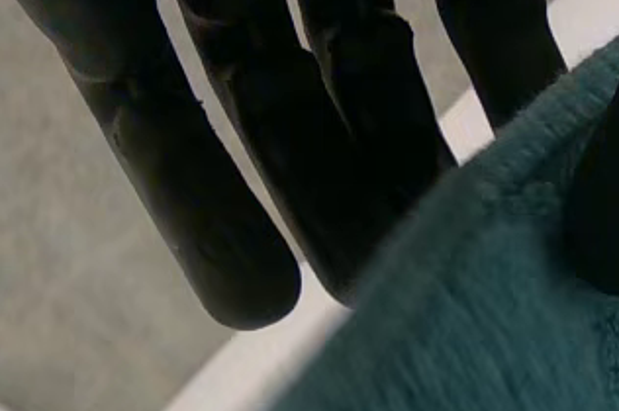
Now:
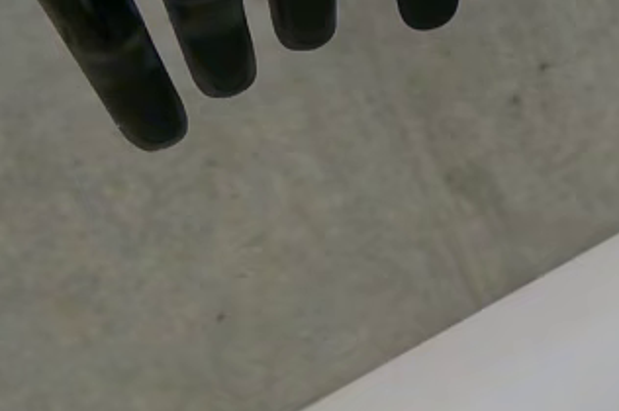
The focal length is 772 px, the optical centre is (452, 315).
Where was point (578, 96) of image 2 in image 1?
out of view
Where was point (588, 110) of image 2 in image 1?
out of view
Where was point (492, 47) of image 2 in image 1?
out of view
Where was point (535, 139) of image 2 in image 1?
out of view
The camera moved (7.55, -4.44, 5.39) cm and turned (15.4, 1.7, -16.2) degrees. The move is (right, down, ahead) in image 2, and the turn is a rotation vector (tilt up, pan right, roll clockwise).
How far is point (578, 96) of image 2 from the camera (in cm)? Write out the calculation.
In image 1: out of view, so can't triangulate
Depth: about 69.5 cm
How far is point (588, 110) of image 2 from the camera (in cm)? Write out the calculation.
In image 1: out of view, so can't triangulate
Depth: about 70.1 cm
